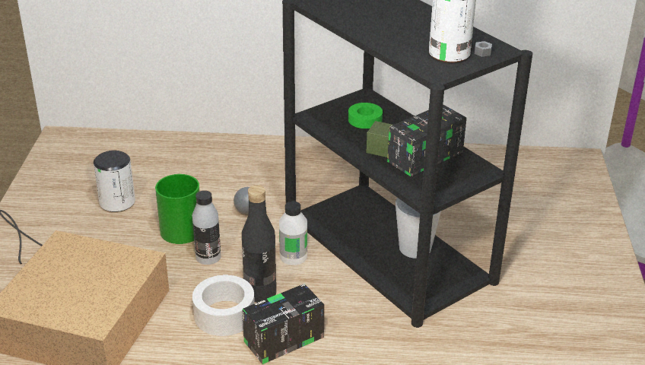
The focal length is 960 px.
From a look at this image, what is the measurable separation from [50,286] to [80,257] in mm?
87

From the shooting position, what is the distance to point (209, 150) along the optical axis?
2.189 metres

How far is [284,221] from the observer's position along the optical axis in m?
1.809

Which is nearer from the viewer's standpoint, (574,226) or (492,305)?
(492,305)

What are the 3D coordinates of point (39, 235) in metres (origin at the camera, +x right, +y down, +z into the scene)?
(-0.565, 0.106, 1.922)

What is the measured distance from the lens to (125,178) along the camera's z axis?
6.408 ft

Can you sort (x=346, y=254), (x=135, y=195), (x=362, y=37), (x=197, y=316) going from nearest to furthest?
1. (x=362, y=37)
2. (x=197, y=316)
3. (x=346, y=254)
4. (x=135, y=195)

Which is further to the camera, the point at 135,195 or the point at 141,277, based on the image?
the point at 135,195

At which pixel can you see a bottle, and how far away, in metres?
(206, 230), 1.803 metres

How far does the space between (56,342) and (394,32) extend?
76.0 centimetres

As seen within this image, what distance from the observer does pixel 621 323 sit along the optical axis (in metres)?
1.724

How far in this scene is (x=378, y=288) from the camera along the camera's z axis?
1.786 metres

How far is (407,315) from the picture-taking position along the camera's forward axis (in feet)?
5.694

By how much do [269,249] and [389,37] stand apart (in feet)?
1.401

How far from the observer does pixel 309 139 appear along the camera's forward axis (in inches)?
87.81

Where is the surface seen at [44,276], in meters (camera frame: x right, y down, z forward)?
(-0.486, 0.164, 1.678)

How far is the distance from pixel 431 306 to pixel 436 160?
0.346 m

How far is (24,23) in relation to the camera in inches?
83.60
